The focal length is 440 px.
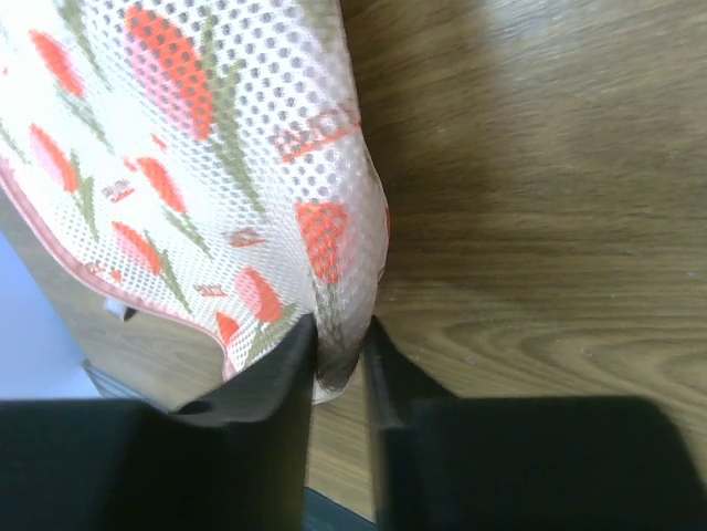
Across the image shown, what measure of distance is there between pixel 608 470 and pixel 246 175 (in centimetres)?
12.4

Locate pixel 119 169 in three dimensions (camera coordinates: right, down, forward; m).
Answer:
(-0.098, -0.040, 0.178)

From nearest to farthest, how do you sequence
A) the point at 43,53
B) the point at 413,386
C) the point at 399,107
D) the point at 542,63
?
the point at 413,386, the point at 542,63, the point at 399,107, the point at 43,53

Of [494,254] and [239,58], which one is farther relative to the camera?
[494,254]

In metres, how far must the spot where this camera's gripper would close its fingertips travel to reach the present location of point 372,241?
0.04

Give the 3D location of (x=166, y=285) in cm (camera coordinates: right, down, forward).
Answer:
(-9.0, 0.9, 20.3)

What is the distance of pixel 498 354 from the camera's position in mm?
159

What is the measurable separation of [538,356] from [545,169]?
6.7 cm

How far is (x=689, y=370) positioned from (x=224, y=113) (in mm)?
151

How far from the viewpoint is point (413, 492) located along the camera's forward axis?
0.121 ft

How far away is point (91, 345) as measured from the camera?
1.919ft

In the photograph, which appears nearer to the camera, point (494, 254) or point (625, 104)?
point (625, 104)

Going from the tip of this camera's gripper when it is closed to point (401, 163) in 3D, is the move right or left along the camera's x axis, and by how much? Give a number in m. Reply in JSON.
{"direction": "right", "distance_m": 0.021}

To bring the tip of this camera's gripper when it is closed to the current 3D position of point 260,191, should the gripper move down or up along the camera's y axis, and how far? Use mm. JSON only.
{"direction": "up", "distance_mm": 43}

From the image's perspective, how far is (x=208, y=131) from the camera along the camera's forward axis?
133 millimetres

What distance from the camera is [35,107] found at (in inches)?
7.19

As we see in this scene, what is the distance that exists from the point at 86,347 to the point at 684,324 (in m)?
0.68

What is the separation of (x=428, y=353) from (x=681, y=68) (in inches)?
4.98

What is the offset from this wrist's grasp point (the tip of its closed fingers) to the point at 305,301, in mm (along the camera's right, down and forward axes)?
(-13, -7, 14)

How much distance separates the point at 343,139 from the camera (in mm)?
115

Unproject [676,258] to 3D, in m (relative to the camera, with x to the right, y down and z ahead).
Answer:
(0.081, -0.002, 0.108)

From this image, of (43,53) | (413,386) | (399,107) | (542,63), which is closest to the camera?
(413,386)

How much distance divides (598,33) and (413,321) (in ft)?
0.38

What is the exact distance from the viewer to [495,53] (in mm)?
110

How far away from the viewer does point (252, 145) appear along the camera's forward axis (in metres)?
0.12

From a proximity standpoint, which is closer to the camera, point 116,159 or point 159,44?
point 159,44

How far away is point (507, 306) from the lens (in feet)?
0.48
